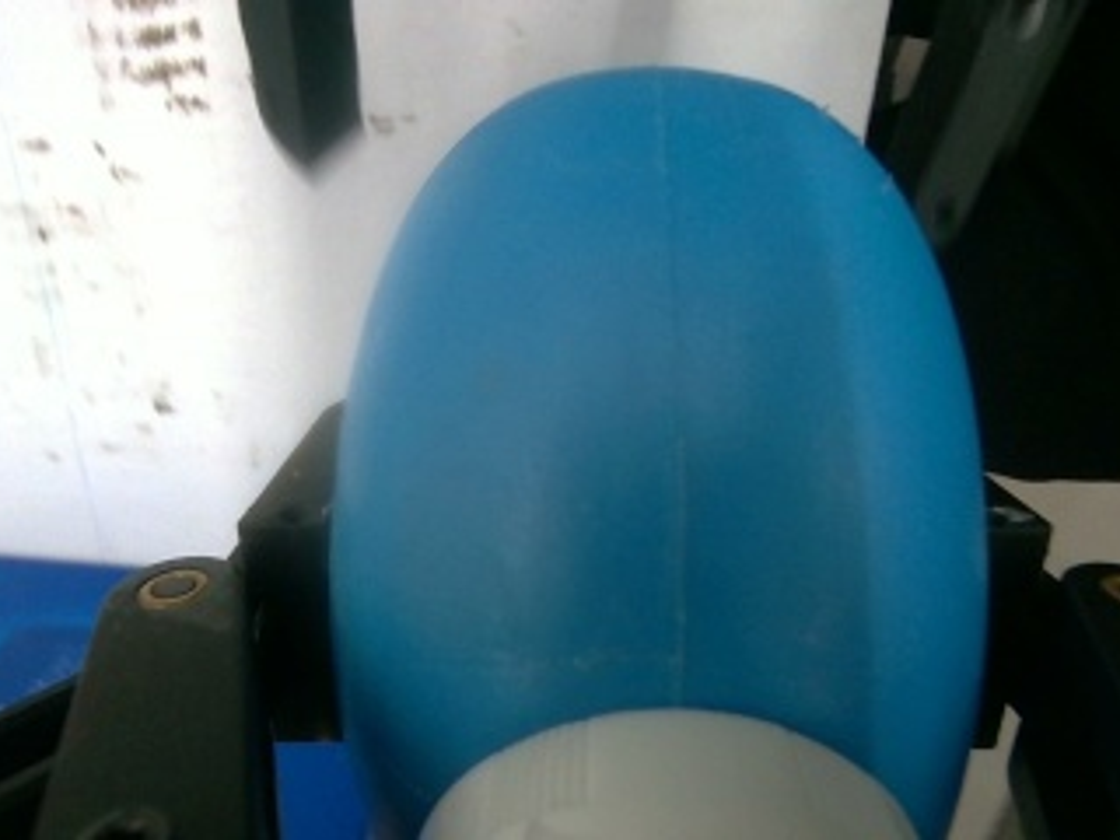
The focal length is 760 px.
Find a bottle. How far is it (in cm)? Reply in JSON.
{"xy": [663, 456], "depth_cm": 6.4}
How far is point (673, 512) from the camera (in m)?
0.064
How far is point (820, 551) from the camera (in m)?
0.063
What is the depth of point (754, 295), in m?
0.068
